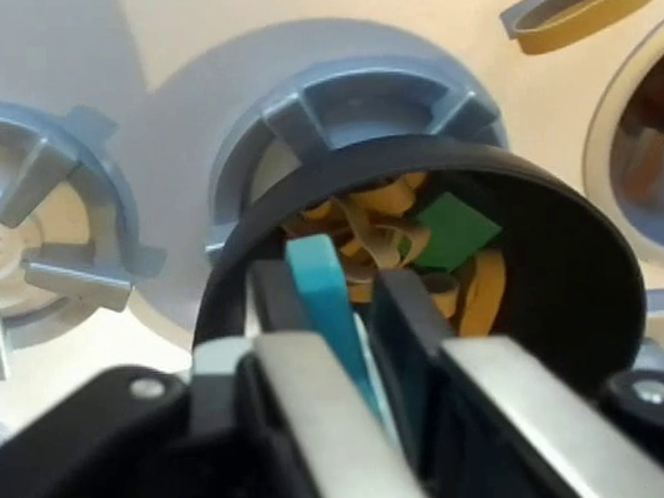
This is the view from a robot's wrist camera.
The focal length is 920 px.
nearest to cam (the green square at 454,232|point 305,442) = point 305,442
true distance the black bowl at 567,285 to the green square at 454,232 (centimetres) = 4.8
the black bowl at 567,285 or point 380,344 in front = point 380,344
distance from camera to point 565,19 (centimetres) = 37.6
